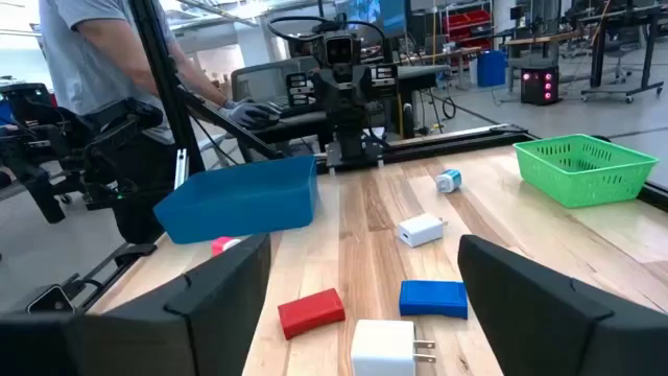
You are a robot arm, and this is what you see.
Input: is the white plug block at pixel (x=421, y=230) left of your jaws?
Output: no
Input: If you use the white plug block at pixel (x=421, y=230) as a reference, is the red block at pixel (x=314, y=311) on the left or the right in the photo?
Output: left
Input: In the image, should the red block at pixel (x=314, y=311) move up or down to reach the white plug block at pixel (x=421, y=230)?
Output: up
